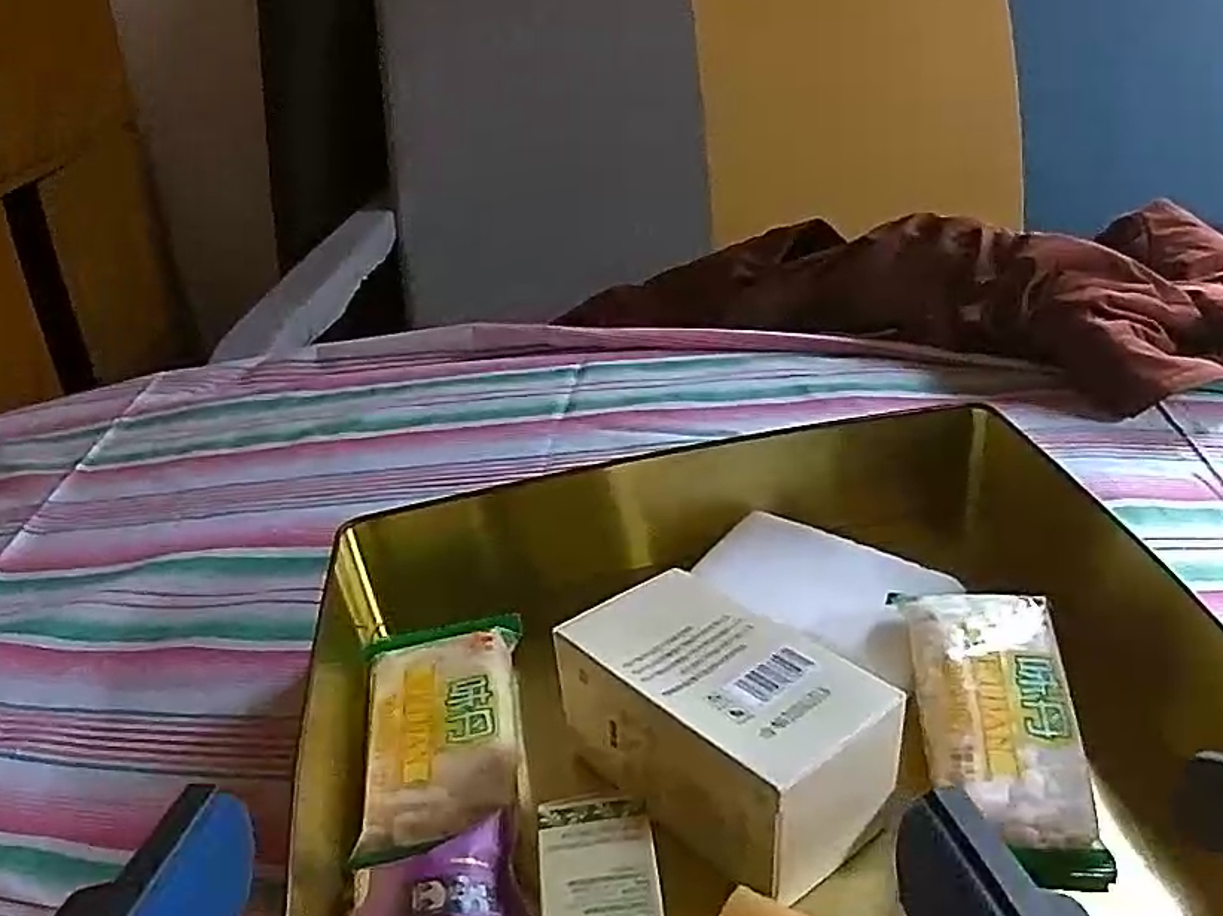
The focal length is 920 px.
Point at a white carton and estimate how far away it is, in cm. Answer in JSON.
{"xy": [726, 720], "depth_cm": 23.8}
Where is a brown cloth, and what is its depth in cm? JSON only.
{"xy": [994, 289], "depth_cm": 49.3}
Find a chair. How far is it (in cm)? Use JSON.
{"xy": [816, 95], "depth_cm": 92.5}
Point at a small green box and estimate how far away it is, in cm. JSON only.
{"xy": [600, 913], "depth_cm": 21.3}
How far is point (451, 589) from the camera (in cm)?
37.7
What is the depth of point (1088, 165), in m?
0.902
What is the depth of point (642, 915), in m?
0.212
